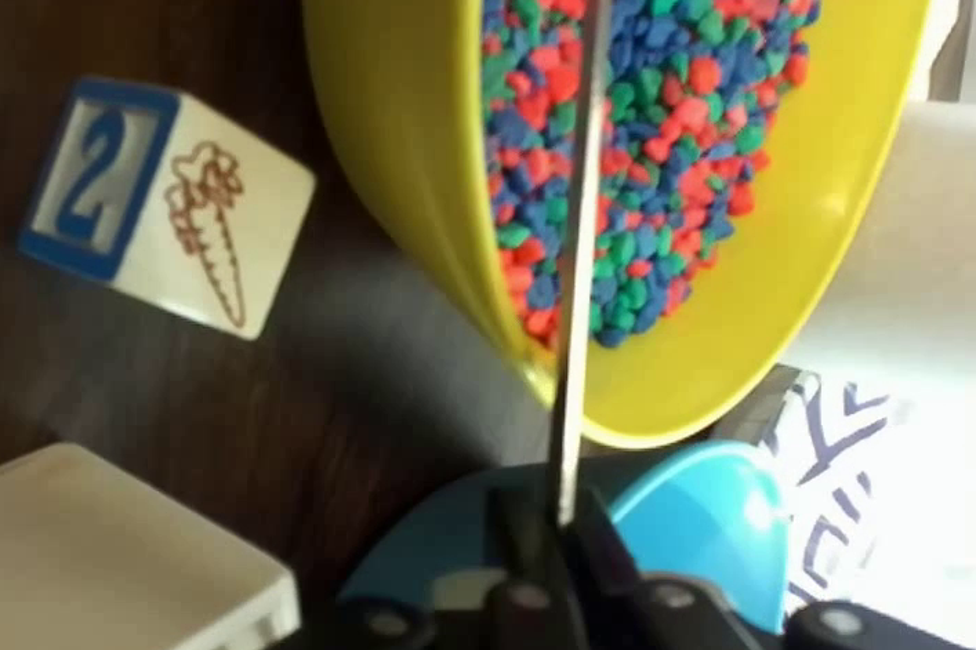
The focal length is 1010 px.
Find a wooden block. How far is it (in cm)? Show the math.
Pixel: (171, 199)
Opposite edges: (49, 152), (292, 247)
Size in pixels = √((292 - 49)² + (247 - 152)²) = 261 px
Actual size ≈ 4.1 cm
Depth = focal length · actual size / size in pixels = 1010 · 4.1 / 261 = 15.9 cm
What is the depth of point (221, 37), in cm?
18.0
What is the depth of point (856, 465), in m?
0.445
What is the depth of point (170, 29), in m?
0.172
